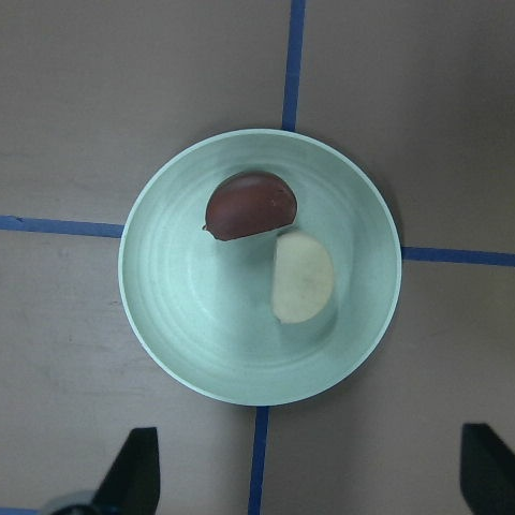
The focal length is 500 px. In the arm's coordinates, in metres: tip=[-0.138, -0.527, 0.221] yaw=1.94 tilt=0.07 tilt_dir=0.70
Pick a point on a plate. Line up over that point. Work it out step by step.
Plate: at (194, 290)
Where the gripper would land: (280, 298)
Gap right in the image ≈ -0.063 m
Gap up in the image ≈ -0.002 m
Image right, in the arm's axes = (cos(yaw), sin(yaw)) = (cos(1.94), sin(1.94)) = (-0.361, 0.933)
Image up, in the arm's axes = (-sin(yaw), cos(yaw)) = (-0.933, -0.361)
Move = gap right × image right + gap up × image up = -0.063 × (-0.361, 0.933) + (-0.002) × (-0.933, -0.361) = (0.025, -0.058) m
New position = tip + move = (-0.138, -0.527) + (0.025, -0.058) = (-0.113, -0.585) m
Length of the move = √(0.025² + (-0.058)²) = 0.063 m
Lined up already (within 0.02 m)? 0.063 ≥ 0.02, so no
